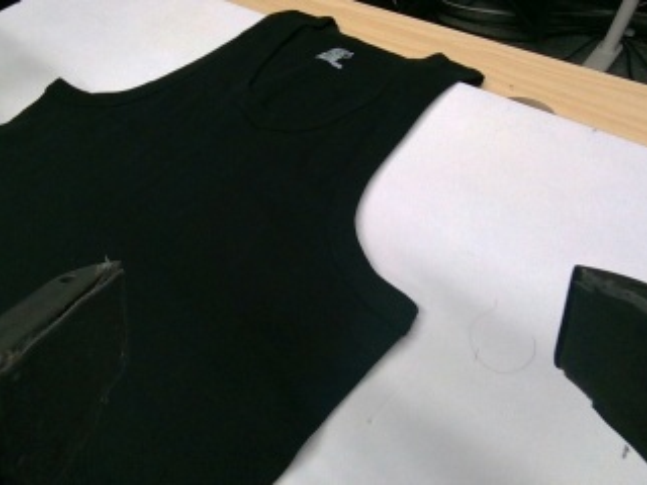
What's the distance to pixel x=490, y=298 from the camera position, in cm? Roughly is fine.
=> Approximately 23 centimeters.
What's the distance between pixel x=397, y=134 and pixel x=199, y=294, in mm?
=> They're about 171 millimeters apart.
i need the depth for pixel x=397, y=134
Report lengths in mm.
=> Roughly 306 millimeters from the viewpoint.
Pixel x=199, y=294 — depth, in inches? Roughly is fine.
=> Maybe 9 inches.
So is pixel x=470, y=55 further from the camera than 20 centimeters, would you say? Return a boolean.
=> true
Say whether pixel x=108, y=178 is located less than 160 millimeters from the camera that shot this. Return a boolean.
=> false
